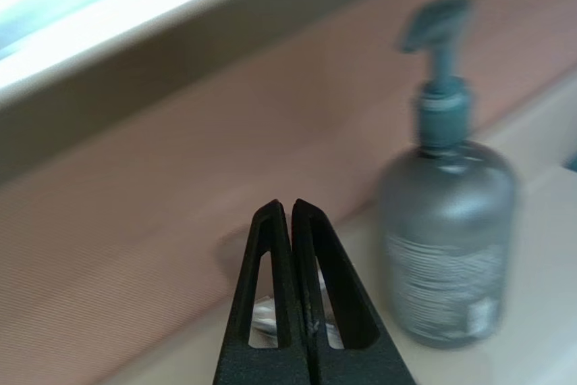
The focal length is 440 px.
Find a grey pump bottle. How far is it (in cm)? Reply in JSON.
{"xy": [447, 184], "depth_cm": 22.3}
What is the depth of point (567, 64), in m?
0.352
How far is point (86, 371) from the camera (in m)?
0.278
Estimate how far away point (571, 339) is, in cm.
28.2
